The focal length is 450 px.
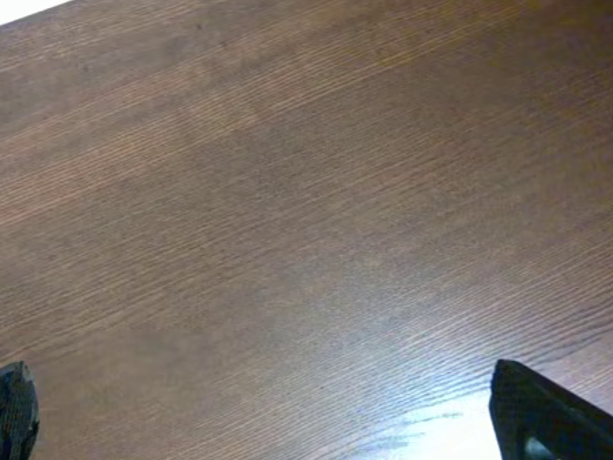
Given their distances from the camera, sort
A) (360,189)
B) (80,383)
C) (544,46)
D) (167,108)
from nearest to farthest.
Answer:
(80,383) < (167,108) < (360,189) < (544,46)

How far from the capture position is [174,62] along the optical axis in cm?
34.5

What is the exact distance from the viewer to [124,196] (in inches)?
12.82

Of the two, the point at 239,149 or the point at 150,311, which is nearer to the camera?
the point at 150,311

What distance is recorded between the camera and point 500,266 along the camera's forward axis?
386mm

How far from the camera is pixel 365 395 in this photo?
35.0cm

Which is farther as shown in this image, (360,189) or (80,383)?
(360,189)

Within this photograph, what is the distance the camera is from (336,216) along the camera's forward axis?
14.17 inches

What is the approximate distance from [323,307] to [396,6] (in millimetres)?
264

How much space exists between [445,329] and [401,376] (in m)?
0.051

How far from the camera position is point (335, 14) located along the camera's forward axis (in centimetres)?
37.9

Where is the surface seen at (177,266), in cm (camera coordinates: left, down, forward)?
(9.8, 2.8, 32.9)

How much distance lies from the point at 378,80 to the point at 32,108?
278 millimetres

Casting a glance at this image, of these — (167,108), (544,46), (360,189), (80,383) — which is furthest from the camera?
(544,46)

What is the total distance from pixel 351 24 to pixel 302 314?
0.803 feet

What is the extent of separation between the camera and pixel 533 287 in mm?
390

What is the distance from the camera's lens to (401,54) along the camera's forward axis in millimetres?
388

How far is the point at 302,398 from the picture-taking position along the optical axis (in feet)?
1.113

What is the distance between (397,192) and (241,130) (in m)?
0.135

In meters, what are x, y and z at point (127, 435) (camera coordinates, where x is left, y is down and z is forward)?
(0.129, 0.149, 0.309)

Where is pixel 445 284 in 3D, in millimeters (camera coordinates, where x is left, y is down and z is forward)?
(-109, 43, 374)

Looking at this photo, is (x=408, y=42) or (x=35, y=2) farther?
(x=408, y=42)

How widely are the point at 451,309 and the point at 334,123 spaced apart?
17.6 centimetres
